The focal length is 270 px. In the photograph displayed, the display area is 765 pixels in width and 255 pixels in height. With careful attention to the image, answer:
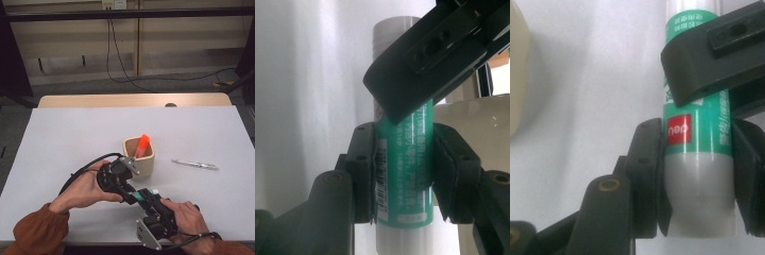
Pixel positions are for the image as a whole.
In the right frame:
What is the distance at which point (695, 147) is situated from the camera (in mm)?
82

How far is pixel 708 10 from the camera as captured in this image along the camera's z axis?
9.1 centimetres

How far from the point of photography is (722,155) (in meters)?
0.081

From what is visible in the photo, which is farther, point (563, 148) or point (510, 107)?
point (563, 148)

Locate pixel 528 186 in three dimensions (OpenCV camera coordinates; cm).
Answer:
(-5.6, 3.1, 15.0)

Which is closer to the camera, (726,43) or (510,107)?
(726,43)

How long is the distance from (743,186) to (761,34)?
43mm

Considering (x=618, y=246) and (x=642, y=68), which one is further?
(x=642, y=68)

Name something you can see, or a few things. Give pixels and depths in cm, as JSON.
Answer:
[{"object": "glue stick", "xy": [697, 162], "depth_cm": 8.1}]

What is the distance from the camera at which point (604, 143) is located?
0.157 m

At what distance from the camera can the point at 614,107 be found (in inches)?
6.38

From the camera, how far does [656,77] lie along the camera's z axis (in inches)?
6.60

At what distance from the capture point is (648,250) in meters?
0.148

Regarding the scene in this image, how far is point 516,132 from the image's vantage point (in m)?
0.155

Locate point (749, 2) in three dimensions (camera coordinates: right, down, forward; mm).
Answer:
(80, -90, 186)

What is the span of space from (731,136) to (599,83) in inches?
3.89

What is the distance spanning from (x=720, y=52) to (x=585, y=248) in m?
0.055
